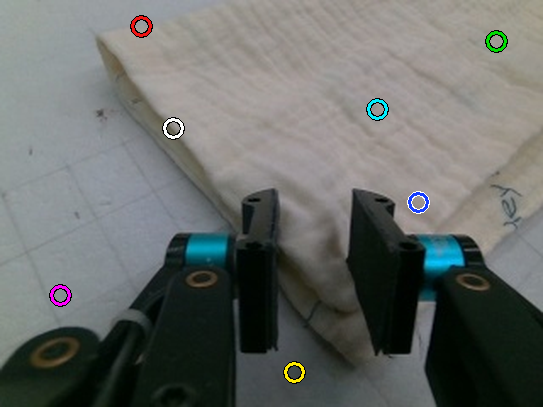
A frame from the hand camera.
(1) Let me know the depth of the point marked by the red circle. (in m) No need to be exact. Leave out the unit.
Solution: 0.16
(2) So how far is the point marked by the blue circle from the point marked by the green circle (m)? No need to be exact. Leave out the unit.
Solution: 0.13
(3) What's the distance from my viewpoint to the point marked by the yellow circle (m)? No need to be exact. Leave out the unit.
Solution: 0.10
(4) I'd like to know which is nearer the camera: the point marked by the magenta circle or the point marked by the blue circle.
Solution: point marked by the magenta circle
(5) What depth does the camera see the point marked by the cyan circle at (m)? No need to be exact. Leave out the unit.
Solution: 0.16
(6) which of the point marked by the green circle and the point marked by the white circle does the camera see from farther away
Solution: point marked by the green circle
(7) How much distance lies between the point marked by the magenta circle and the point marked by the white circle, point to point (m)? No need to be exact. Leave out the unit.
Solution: 0.06
